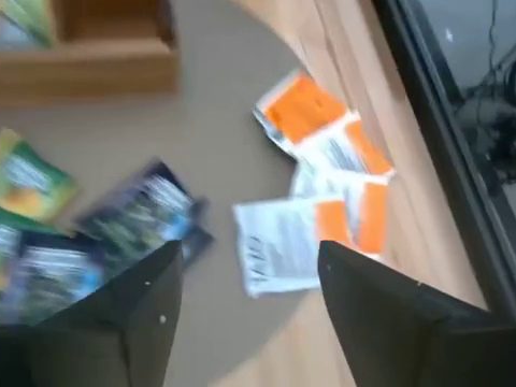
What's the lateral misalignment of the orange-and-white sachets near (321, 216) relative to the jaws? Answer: 6.2 cm right
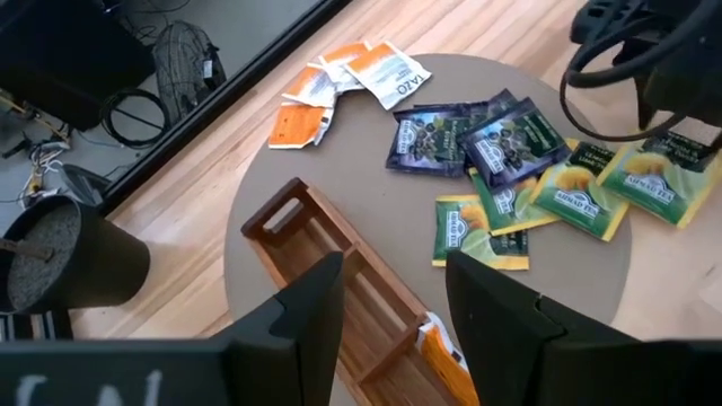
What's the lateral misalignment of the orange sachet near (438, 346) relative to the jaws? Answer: 3.8 cm right
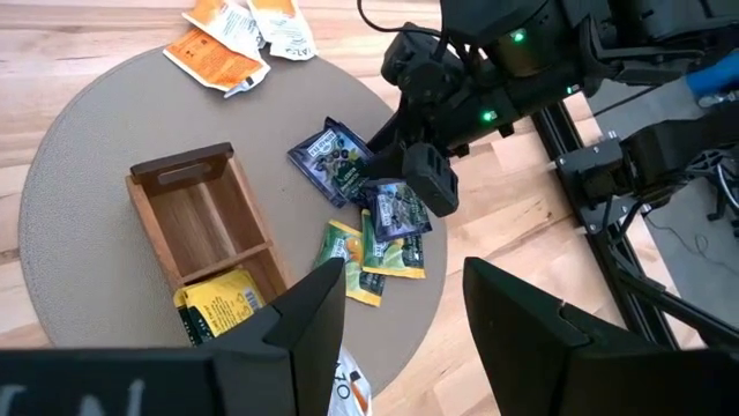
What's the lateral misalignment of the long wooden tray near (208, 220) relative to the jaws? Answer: 14.8 cm left
